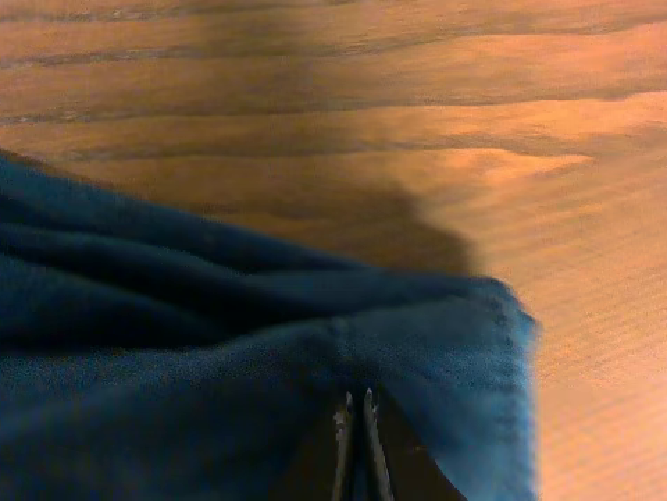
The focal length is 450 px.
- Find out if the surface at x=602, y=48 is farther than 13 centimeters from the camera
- Yes.
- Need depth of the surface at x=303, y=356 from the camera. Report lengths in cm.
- 14 centimeters.
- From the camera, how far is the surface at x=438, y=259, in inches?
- 6 inches.
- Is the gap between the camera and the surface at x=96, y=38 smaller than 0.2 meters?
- Yes.
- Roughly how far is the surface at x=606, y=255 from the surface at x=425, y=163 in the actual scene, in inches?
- 3 inches.
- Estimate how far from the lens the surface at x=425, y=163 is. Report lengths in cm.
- 15 centimeters.
